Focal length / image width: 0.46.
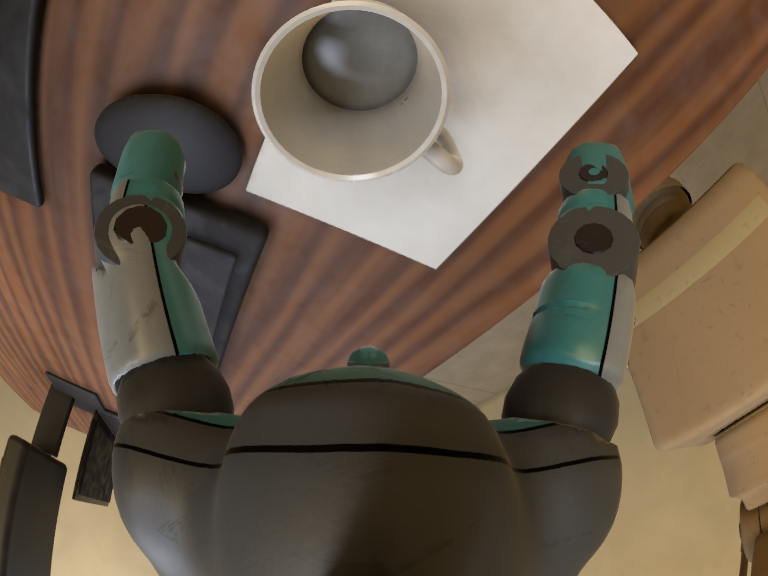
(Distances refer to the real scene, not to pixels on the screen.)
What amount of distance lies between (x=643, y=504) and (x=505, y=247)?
182.0 cm

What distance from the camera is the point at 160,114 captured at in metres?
0.194

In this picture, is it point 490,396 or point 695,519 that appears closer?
point 695,519

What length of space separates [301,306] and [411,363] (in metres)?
0.195

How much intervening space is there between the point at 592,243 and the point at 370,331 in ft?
1.264

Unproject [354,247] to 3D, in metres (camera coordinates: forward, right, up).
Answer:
(0.334, -0.028, 0.039)

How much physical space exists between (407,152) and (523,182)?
161mm

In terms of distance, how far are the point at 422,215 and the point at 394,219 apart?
0.082 feet

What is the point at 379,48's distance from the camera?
18.8 centimetres

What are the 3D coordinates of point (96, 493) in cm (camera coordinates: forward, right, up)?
(74.3, -96.2, -68.7)

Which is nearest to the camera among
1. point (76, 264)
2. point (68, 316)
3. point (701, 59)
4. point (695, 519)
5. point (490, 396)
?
point (701, 59)

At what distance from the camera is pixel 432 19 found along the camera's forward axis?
17.7 cm

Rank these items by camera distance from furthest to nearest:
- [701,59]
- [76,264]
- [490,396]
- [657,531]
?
[490,396], [657,531], [76,264], [701,59]

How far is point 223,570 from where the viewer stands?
2.7 cm

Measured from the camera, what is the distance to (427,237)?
32.1 centimetres

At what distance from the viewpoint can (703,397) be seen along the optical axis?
11.13 inches

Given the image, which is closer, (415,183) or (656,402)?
(415,183)

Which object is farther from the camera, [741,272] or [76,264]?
[76,264]

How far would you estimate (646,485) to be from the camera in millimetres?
1201

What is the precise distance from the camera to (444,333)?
0.449m

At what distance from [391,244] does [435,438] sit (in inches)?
11.87

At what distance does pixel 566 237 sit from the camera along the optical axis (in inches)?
2.90

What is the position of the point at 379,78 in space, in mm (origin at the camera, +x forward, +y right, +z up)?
(205, -3, 140)
